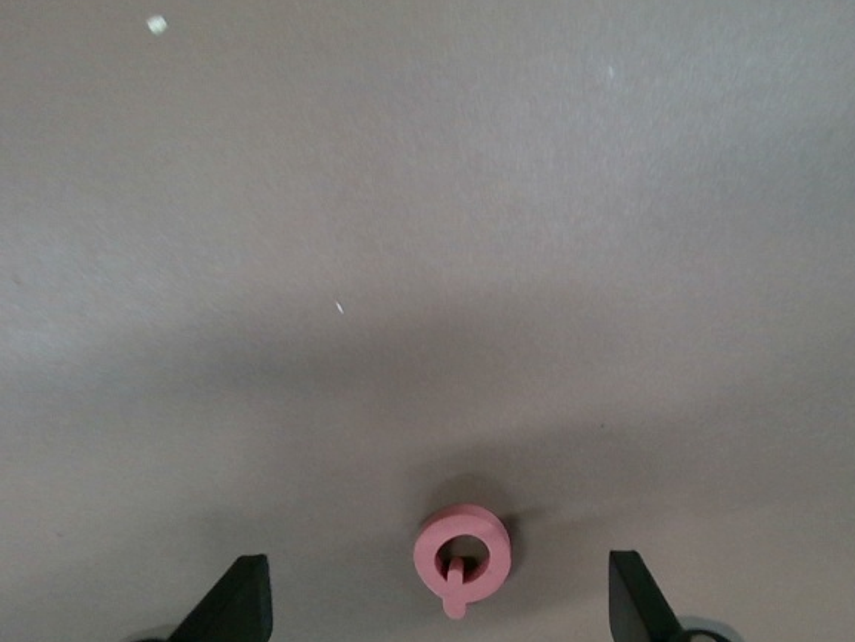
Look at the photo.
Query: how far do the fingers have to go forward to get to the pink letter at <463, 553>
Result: In the gripper's forward direction, the gap from the tips to the pink letter at <463, 553> measures 1.4in.
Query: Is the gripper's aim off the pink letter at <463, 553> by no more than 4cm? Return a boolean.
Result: true
